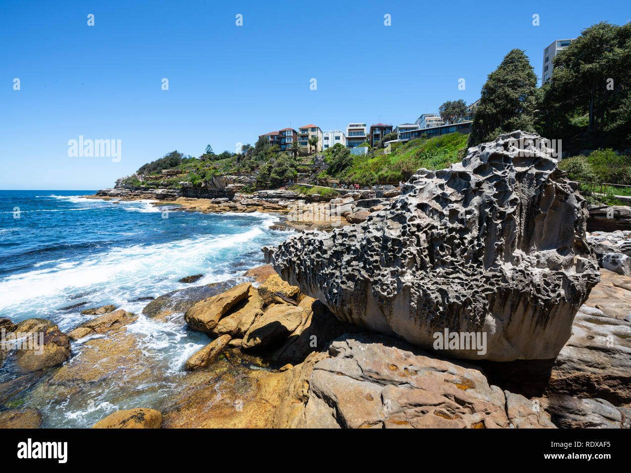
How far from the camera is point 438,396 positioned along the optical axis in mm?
4108

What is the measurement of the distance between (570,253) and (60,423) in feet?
34.4

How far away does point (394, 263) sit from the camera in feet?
17.5

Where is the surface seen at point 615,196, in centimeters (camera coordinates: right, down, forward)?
(1683, -225, 1611)

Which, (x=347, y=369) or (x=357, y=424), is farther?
(x=347, y=369)

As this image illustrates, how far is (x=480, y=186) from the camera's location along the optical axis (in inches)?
205

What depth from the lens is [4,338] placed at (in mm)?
8790

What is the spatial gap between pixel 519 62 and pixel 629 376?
39.2 m

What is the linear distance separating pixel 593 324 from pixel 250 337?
26.0ft

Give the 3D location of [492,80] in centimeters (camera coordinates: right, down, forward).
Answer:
(1918, -1696, 3112)

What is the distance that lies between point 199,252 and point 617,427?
20415mm

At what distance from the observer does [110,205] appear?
65.4 m

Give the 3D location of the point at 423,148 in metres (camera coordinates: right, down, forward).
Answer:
(20.19, -16.54, 53.80)

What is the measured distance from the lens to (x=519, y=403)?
14.4 feet

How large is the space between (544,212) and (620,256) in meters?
7.22

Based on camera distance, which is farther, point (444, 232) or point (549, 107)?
point (549, 107)

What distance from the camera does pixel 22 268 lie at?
16841mm

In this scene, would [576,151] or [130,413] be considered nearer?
[130,413]

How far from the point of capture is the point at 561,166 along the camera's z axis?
19296mm

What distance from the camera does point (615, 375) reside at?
15.4 ft

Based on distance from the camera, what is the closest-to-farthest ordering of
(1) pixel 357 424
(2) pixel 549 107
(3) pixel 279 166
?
(1) pixel 357 424, (2) pixel 549 107, (3) pixel 279 166

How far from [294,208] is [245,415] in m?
36.3

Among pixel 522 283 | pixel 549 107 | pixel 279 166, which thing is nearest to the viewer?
pixel 522 283
